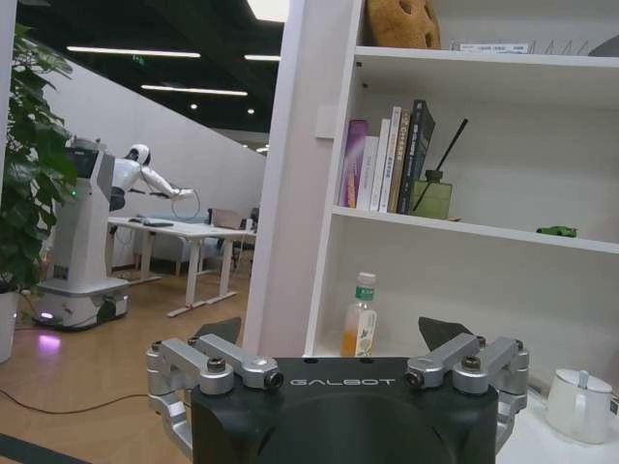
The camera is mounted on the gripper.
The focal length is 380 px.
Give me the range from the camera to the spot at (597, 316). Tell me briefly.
Roughly 935 millimeters from the viewpoint.
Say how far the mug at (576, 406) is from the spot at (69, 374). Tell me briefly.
Close to 2334 millimeters.
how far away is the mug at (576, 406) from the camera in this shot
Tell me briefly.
647 millimeters.
